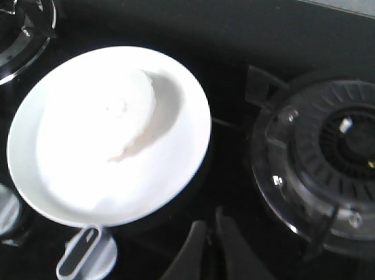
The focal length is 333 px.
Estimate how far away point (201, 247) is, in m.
0.092
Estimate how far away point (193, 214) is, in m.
0.288
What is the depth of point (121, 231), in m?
0.284
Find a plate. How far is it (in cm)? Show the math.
Pixel: (172, 169)
Opposite edges: (19, 192), (198, 82)
Apparent size = √((198 - 19)² + (192 - 82)²) = 210 px
Physical size ≈ 18.4 cm
Distance = focal length · physical size / apparent size = 333 · 18.4 / 210 = 29.2 cm
